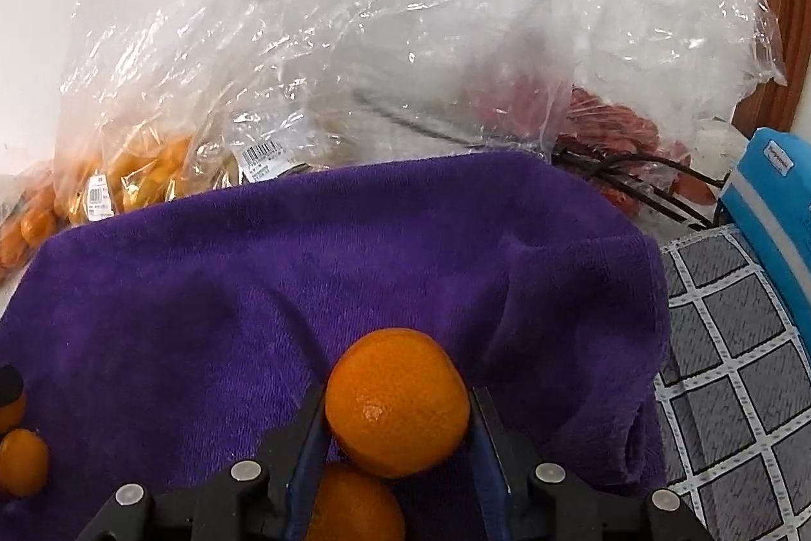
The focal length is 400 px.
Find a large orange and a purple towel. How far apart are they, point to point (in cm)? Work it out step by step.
Large orange: at (396, 391), depth ≈ 9.5 cm
Purple towel: at (166, 333), depth ≈ 17.7 cm
Difference across the image ≈ 11.7 cm
Depth difference = 17.7 − 9.5 = 8.2 cm
Distance = √(difference across the image² + depth difference²) = √(11.7² + 8.2²) = 14.3 cm
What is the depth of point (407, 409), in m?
0.093
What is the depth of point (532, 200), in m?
0.160
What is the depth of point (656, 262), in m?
0.100
